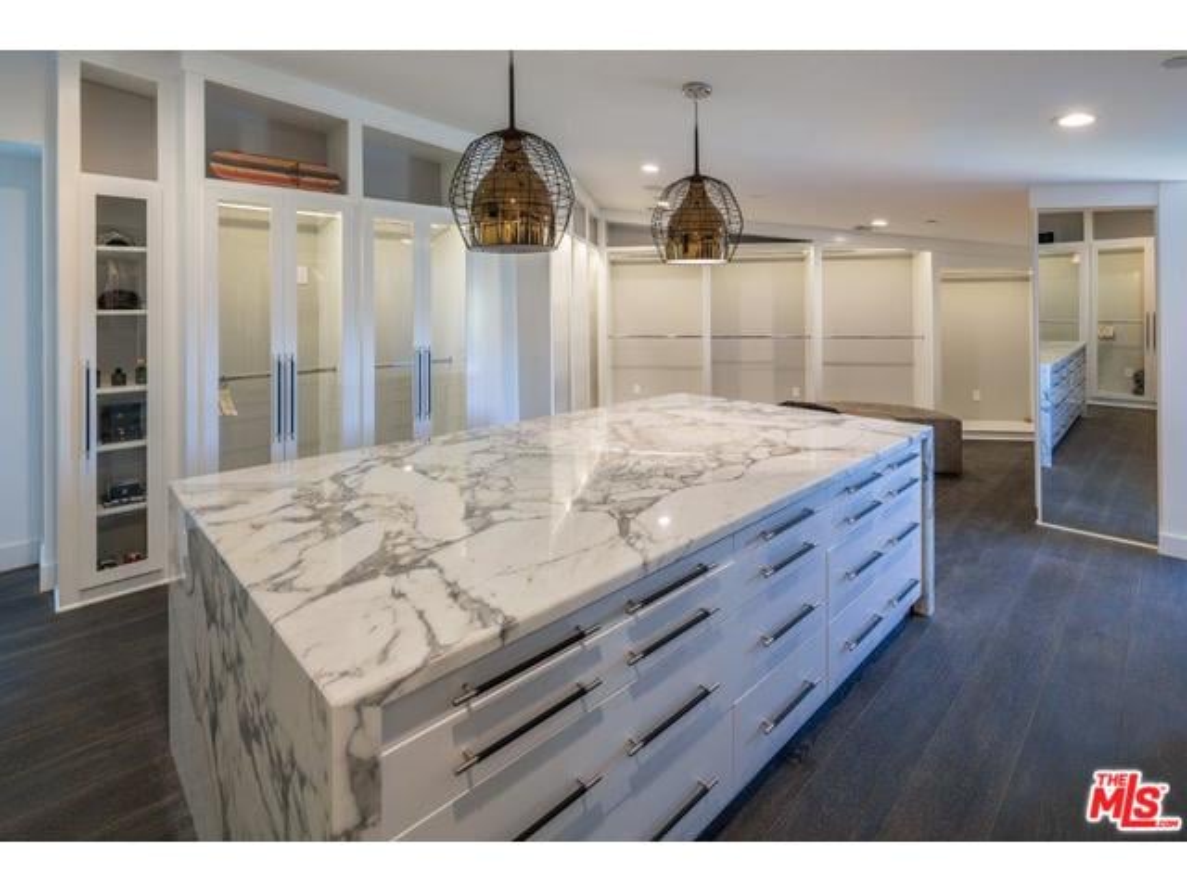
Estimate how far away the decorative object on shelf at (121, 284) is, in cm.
343.2
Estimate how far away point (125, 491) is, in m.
3.54
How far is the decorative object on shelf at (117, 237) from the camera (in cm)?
339.8
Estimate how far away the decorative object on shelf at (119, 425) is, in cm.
351.0
